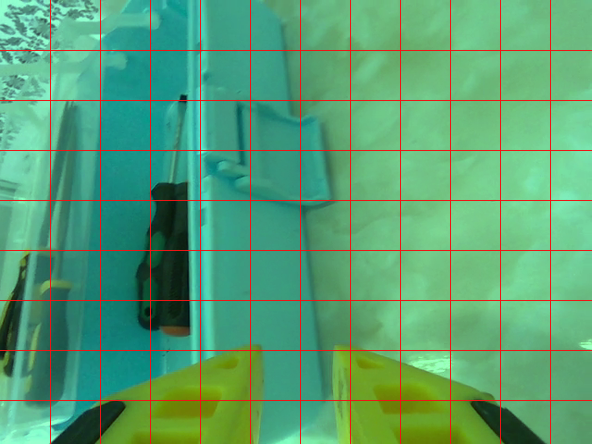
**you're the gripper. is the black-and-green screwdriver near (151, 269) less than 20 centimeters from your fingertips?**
Yep.

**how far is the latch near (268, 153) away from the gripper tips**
Estimated at 10.6 centimeters.

